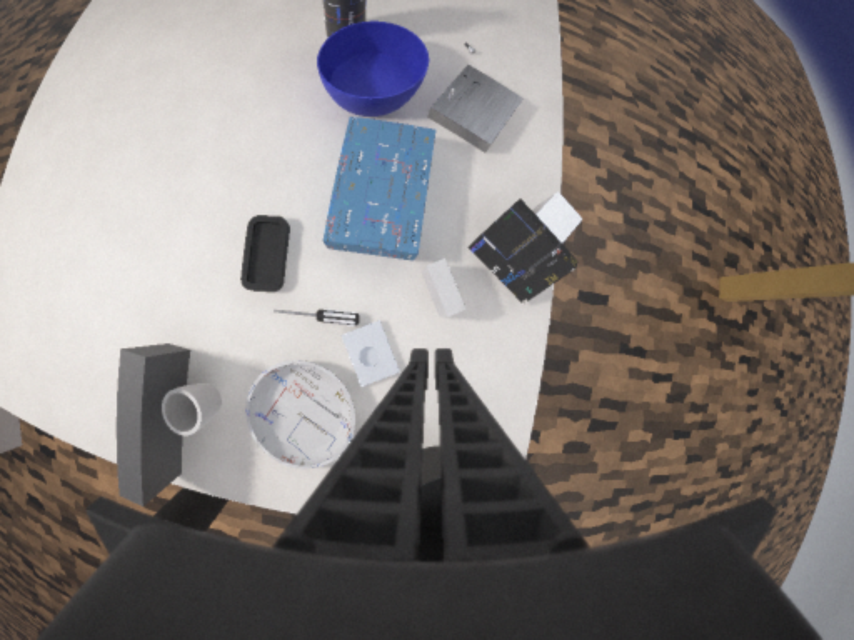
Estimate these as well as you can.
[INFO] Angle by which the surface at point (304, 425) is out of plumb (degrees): 90
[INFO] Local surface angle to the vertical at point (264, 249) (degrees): 90
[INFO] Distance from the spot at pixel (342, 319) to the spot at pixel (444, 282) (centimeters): 13
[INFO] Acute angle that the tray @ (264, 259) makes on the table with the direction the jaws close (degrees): 86
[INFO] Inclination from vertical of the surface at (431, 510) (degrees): 90
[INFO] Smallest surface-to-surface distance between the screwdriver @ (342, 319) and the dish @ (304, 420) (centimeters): 5
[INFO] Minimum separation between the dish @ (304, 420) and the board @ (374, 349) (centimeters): 2
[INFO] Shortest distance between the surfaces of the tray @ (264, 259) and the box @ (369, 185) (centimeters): 5
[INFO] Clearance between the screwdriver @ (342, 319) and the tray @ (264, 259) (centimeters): 2
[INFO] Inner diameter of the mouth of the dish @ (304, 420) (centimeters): 13
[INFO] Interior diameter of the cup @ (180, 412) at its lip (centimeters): 5
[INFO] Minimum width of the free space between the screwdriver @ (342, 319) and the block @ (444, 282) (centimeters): 9
